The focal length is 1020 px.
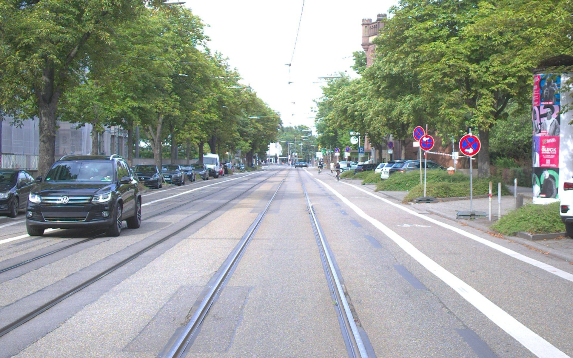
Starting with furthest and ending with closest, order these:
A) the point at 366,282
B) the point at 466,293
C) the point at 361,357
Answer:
the point at 366,282 → the point at 466,293 → the point at 361,357

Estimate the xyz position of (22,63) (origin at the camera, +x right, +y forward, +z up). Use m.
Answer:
(-8.01, 31.29, 3.39)

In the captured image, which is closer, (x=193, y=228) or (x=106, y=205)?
(x=106, y=205)

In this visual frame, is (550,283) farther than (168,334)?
Yes

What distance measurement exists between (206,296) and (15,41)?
2519 cm

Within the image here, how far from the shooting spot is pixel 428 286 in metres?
12.5

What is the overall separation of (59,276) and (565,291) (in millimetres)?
6420

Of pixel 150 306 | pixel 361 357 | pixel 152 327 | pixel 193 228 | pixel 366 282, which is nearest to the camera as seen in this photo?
pixel 361 357

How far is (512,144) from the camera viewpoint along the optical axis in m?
59.7

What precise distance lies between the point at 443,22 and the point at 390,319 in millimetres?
33012

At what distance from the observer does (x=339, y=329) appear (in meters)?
9.17

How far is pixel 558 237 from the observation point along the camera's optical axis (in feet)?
67.6

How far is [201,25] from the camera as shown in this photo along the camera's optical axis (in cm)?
6575

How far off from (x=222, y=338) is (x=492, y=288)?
493cm

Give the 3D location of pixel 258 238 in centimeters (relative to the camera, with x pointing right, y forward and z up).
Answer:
(-51, 2026, -125)

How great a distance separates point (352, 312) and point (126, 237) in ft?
33.4

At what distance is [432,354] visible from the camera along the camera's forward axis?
8.10 m

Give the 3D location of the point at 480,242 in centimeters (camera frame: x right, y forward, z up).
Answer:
(390, 2037, -132)

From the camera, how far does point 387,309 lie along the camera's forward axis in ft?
34.7

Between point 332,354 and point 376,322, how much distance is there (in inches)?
66.0

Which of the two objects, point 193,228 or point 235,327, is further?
point 193,228

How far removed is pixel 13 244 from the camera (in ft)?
60.2

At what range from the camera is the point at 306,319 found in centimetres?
990
